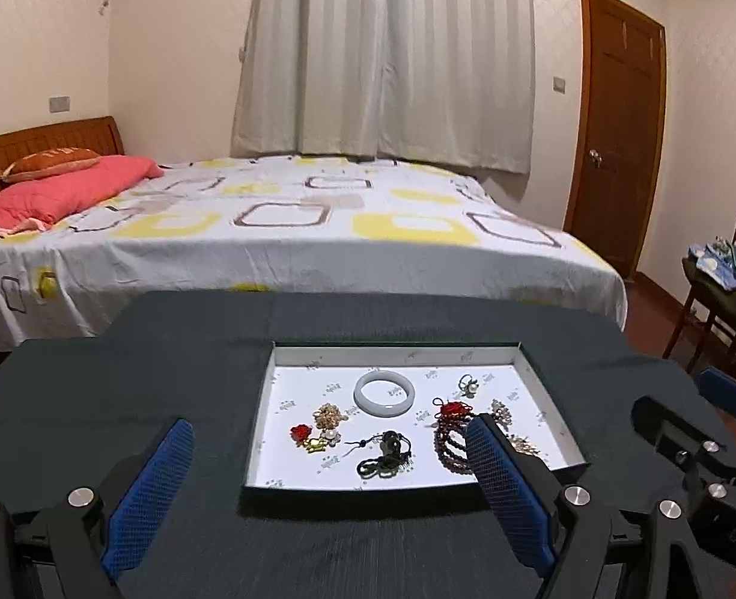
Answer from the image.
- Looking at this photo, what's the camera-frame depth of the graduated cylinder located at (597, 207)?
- I'd need a view that shows the graduated cylinder, and this one doesn't.
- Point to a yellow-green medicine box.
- This image doesn't seem to have a yellow-green medicine box in it.
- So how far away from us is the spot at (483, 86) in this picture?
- 68.1 inches.
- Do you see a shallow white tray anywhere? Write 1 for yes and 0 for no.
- 1
